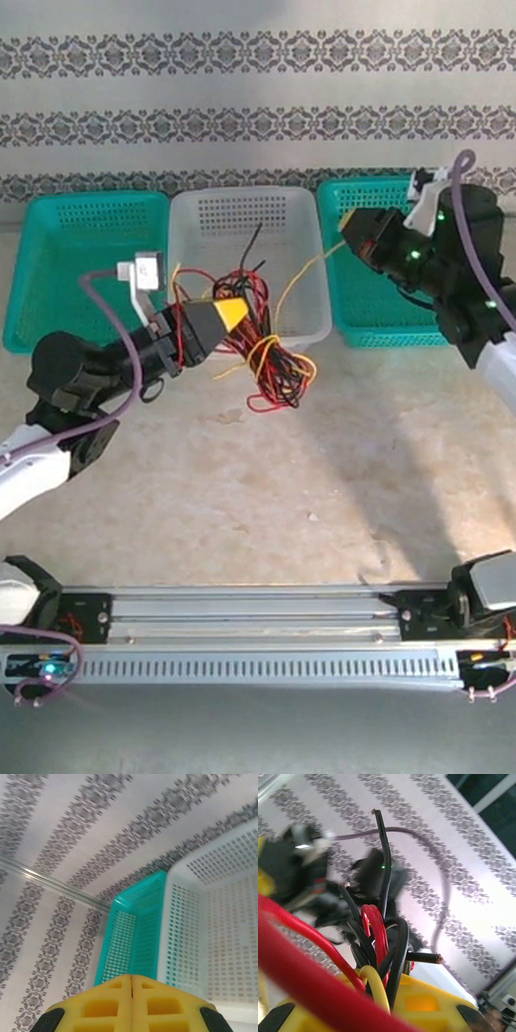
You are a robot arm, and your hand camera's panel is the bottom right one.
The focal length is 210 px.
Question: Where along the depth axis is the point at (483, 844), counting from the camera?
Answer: ~75.5 cm

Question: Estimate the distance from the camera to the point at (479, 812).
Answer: ~223.5 cm

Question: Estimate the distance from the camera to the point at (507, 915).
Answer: ~77.2 cm

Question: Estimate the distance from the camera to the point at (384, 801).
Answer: ~71.9 cm

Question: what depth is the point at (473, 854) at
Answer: ~75.2 cm

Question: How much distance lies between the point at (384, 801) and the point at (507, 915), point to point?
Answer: ~58.7 cm

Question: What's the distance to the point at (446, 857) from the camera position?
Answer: ~74.3 cm

